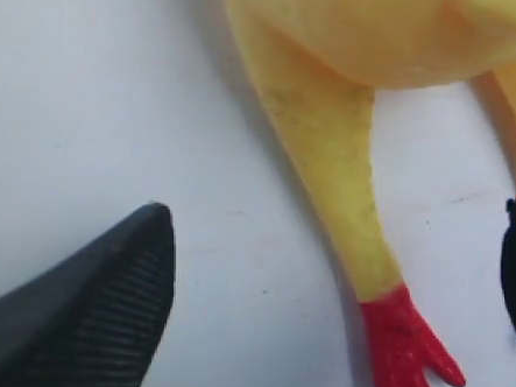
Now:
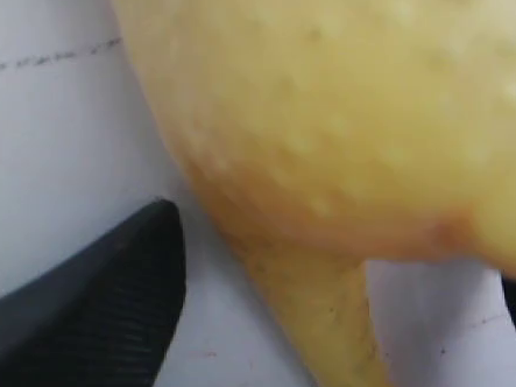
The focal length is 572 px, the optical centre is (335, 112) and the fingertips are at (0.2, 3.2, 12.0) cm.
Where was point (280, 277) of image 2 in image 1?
[308, 129]
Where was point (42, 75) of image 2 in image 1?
out of view
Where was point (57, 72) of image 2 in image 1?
out of view
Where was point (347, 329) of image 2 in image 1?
[356, 180]
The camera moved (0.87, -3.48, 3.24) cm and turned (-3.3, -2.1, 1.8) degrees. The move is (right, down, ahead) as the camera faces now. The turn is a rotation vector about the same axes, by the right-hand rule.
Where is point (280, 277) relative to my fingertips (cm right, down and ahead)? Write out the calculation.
Same point in image 1: (308, 129)
Lens distortion: small
Without the rotation = (308, 129) rotated by (3.3, 2.1, -1.8) degrees = (329, 97)
Shift in y = 97 − 277 = -180 px
Pixels from centre = 97 − 112 = -15 px
Depth = (focal length × move down − pixels from centre × move ahead) / shift = (572 × (-3.48) − (-15) × 3.24) / (-180) = (-1990.56 − (-48.6)) / (-180) = -1941.96 / (-180) = 10.8 cm
Right of the camera = (x − centre x) × depth / focal length = (280 − 335) × 10.8 / 572 = -1.0 cm
Down from the camera = (y − centre y) × depth / focal length = (277 − 112) × 10.8 / 572 = 3.1 cm
Offset = (right, down, depth) − fingertips = (-1.0, 3.1, 10.8) − (0.2, 3.2, 12.0) = (-1.2, -0.1, -1.2) cm
Between the fingers? yes
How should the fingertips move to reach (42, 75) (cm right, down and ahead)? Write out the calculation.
Same point in image 1: out of view, so can't triangulate
Estimated depth ≈ 11.8 cm
Right of the camera = (x − centre x) × depth / focal length = (42 − 335) × 11.8 / 572 = -6.0 cm
Down from the camera = (y − centre y) × depth / focal length = (75 − 112) × 11.8 / 572 = -0.8 cm
Offset = (right, down, depth) − fingertips = (-6.0, -0.8, 11.8) − (0.2, 3.2, 12.0) = (-6.2, -4.0, -0.2) cm
Between the fingers? no
